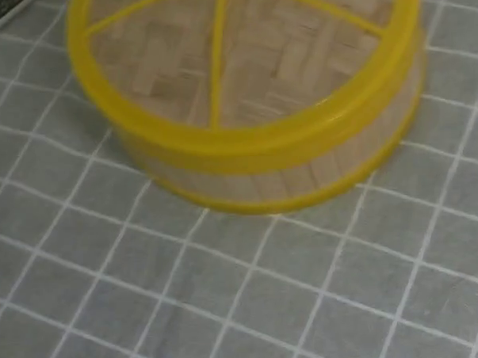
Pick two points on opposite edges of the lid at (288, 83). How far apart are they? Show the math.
Real size ≈ 21.8 cm
Edge pixels: (81, 83), (422, 83)
Size in pixels = 422 - 81 = 341 px
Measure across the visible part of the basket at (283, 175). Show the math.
Real size ≈ 21.8 cm
Edge pixels: (81, 83), (422, 83)
Size in pixels = 422 - 81 = 341 px
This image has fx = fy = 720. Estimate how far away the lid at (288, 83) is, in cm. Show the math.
Depth = focal length * real size / size in pixels = 720 * 21.8 / 341 = 46.0 cm
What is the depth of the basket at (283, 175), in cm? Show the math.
Depth = focal length * real size / size in pixels = 720 * 21.8 / 341 = 46.0 cm
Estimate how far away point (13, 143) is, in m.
0.556
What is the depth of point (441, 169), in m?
0.478
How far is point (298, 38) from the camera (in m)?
0.436
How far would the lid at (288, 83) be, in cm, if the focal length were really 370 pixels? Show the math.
Depth = focal length * real size / size in pixels = 370 * 21.8 / 341 = 23.7 cm
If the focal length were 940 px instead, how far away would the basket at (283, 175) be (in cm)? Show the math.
Depth = focal length * real size / size in pixels = 940 * 21.8 / 341 = 60.1 cm
